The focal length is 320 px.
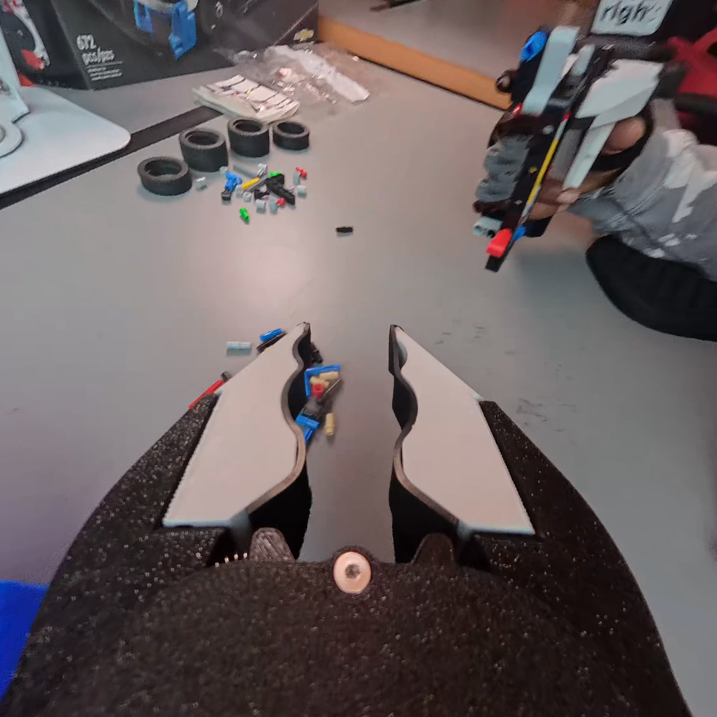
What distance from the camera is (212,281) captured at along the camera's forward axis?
245 millimetres

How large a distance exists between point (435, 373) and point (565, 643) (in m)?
0.069

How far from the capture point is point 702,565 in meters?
0.187

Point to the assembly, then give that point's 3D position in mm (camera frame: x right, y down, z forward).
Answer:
(503, 236), at (75, -64, 173)

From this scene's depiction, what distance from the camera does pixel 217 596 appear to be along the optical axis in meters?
0.048

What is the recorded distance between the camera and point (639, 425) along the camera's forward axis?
0.235 meters

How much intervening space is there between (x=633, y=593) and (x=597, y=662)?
0.017m

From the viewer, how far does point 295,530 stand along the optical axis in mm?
159

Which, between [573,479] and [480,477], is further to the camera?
[573,479]

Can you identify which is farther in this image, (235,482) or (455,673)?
(235,482)

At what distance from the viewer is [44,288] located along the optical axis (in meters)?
0.216

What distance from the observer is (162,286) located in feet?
0.768

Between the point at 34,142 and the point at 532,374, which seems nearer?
the point at 532,374

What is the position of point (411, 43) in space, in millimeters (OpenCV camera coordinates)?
(88, -537, 566)

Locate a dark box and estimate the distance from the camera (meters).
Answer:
[131, 31], 0.372 meters

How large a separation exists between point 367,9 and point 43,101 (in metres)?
0.622

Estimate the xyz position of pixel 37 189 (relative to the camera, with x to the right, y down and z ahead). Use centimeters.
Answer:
(-27.3, -14.3, 27.0)

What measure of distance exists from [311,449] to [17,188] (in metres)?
0.330

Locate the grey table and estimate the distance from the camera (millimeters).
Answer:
(131, 295), 225 millimeters

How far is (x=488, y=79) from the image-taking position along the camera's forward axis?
0.532 metres
